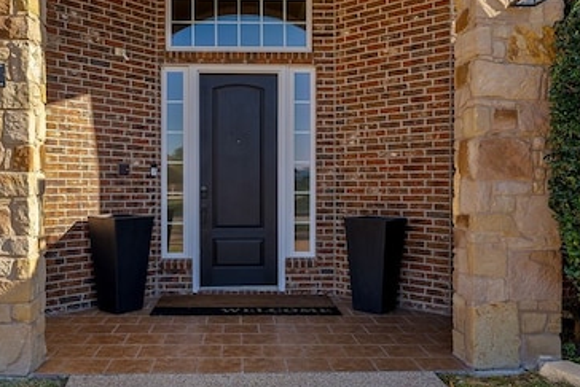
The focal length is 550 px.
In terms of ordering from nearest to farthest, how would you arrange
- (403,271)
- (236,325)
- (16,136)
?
(16,136) → (236,325) → (403,271)

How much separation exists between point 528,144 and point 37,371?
3403 mm

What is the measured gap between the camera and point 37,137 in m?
3.37

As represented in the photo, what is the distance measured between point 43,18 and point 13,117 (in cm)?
79

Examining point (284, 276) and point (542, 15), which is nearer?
point (542, 15)

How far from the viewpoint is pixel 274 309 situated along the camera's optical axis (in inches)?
195

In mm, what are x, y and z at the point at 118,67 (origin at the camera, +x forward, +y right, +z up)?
(5178, -1655, 1213)

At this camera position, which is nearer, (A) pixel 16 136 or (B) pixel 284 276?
(A) pixel 16 136

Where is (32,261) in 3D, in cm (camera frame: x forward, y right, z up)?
(329, -159, -42)

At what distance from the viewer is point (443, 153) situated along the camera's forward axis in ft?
16.5

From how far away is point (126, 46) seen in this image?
523cm

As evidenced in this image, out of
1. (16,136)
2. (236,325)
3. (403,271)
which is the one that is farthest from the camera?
(403,271)

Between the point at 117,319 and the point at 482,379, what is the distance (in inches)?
113

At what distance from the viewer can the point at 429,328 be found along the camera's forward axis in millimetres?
4506

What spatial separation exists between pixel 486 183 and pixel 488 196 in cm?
8

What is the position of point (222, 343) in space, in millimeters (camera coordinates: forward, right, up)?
(3968, -497, -1085)

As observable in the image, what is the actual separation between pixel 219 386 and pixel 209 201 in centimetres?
260

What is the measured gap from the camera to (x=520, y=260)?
3606mm

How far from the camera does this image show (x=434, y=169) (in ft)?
16.7

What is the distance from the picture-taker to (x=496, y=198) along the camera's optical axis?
11.7 ft

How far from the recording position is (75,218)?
4.87 meters

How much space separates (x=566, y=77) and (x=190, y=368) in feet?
9.70
